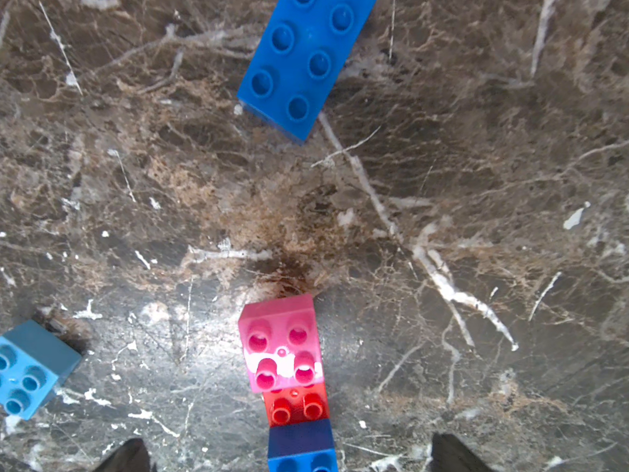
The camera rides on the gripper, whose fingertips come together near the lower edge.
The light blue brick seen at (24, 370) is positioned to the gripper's left.
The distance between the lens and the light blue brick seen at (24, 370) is 15.4 centimeters.
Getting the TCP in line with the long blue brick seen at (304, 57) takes 0.4 centimeters right and 10.3 centimeters up.
